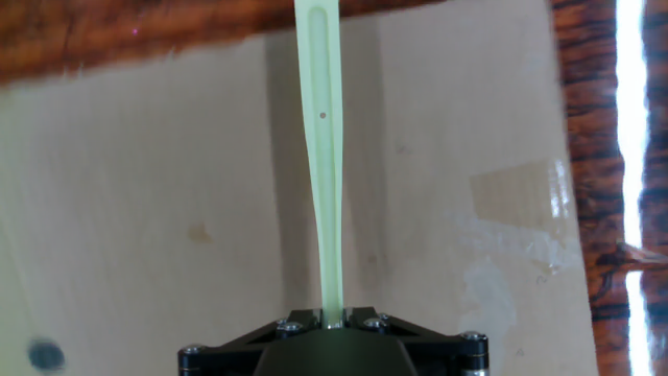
**I want to know how far point x=74, y=351 is from the camera.
[A] 11.5 inches [B] 17.0 inches**
A

**Work out how far point x=513, y=60 is from the camera's viewpoint.
[A] 7.9 inches [B] 11.4 inches [C] 16.5 inches [D] 23.7 inches**
B

**Please tell me the depth of point x=69, y=330 as seen from the camera.
[A] 23.1 inches [B] 11.5 inches [C] 46.6 inches**
B

**what depth is point x=434, y=80 at
[A] 6.3 inches [B] 11.3 inches**
B

